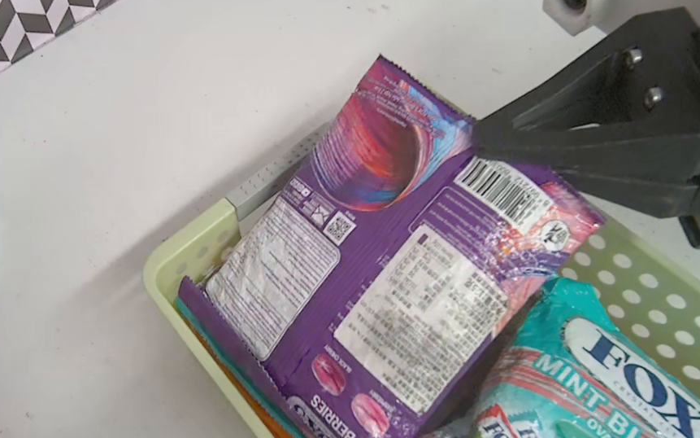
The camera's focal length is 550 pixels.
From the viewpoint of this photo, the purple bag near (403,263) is 263 mm away.
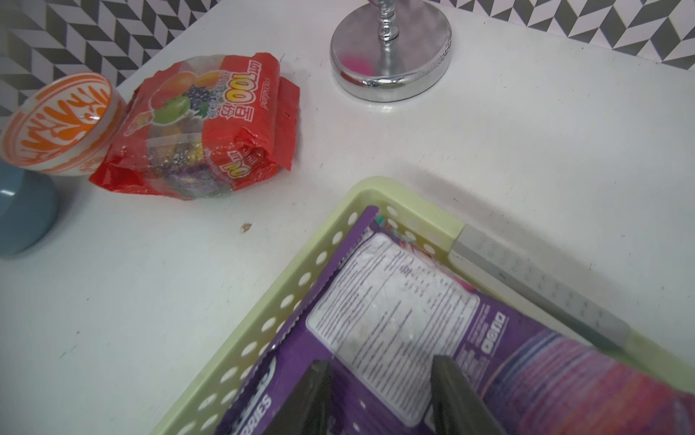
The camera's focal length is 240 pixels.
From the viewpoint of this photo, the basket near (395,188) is 146 mm away.
